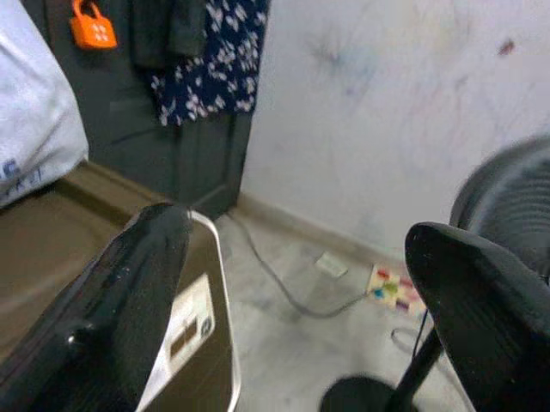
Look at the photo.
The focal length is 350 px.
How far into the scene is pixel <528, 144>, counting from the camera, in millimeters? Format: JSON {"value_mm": 444}
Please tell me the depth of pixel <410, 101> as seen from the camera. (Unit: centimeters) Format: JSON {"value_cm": 112.5}
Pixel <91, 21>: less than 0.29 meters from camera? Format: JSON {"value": false}
